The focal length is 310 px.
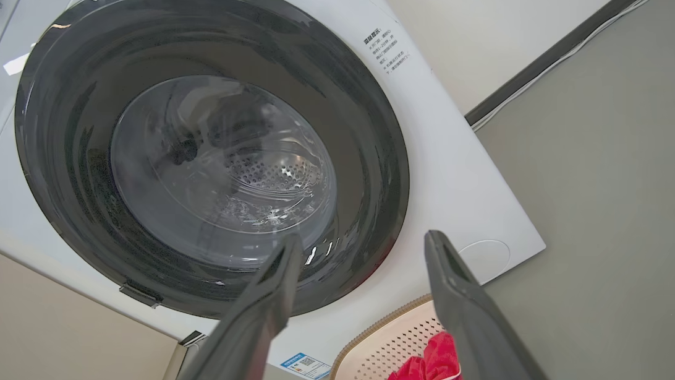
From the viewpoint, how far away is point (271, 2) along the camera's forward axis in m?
0.31

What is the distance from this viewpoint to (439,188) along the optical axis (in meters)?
0.44

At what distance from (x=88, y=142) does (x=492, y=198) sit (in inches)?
22.28

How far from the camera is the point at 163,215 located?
49.6cm

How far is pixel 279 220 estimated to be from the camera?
51.2cm

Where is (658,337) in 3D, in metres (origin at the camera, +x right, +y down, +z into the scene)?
(0.412, 0.190, 0.339)

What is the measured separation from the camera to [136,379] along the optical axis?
1.22 m

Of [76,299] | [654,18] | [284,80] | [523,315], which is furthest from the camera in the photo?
[76,299]

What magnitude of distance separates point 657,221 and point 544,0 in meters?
0.58

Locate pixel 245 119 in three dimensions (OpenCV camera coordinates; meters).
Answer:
(-0.127, -0.097, 0.425)

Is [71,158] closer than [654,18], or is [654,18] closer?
[71,158]

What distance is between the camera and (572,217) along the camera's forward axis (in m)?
0.52

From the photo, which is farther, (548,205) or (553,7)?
(553,7)

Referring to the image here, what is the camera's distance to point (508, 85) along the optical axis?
2.621 feet

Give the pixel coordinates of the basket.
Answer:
(384, 351)

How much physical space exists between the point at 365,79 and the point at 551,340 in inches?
18.67

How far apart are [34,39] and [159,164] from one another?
7.70 inches

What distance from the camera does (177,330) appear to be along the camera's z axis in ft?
4.39
